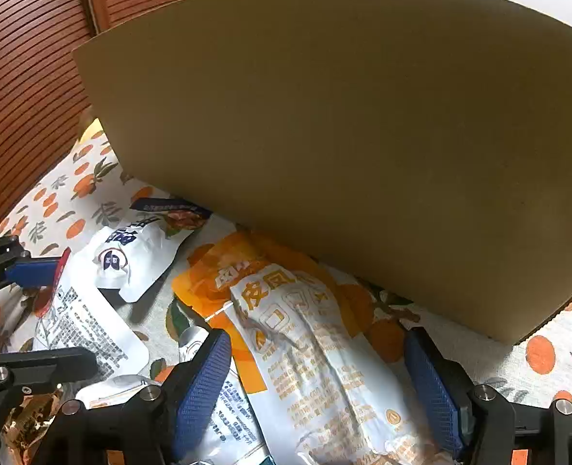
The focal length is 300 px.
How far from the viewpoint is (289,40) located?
0.069 m

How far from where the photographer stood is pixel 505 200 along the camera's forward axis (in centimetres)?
6.3

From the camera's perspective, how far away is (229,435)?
9.4 centimetres

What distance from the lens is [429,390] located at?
8.0cm

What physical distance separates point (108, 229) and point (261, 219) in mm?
94

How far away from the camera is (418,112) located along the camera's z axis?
64 mm

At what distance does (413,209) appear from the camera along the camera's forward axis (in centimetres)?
8.8

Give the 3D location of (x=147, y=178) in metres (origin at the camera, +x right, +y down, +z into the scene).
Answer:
(-0.107, -0.043, 0.210)

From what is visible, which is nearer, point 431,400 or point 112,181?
point 431,400

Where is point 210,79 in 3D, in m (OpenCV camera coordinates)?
(-0.029, -0.056, 0.096)

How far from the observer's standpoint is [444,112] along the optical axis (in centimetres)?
6.0

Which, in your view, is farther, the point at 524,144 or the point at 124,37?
the point at 124,37

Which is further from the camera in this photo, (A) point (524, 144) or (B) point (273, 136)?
(B) point (273, 136)

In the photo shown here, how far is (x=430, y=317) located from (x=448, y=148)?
85 millimetres

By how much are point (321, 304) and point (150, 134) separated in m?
0.134

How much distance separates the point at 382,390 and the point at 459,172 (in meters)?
0.080

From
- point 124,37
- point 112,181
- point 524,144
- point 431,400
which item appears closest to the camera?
point 524,144

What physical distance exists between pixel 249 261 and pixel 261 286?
19 mm

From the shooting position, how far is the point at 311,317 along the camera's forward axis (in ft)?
0.355

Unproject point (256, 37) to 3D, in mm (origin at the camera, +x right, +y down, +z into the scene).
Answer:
(-10, -57, 73)

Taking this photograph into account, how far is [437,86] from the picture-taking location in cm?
5.6

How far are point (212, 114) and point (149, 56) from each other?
43 mm

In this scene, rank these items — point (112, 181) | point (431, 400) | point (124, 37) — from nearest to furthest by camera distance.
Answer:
point (431, 400) < point (124, 37) < point (112, 181)
